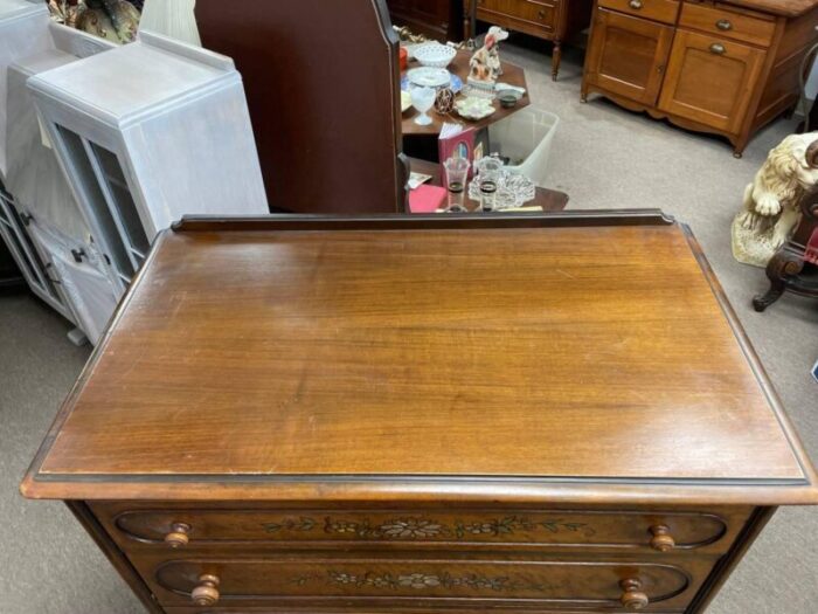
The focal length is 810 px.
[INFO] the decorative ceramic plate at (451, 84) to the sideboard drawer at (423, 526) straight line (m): 1.93
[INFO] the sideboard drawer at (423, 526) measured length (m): 1.05
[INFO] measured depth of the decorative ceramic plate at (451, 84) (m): 2.86
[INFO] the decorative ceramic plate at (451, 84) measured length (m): 0.22
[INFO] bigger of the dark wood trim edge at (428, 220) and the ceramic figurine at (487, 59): dark wood trim edge
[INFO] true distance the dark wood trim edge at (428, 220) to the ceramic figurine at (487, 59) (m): 1.56
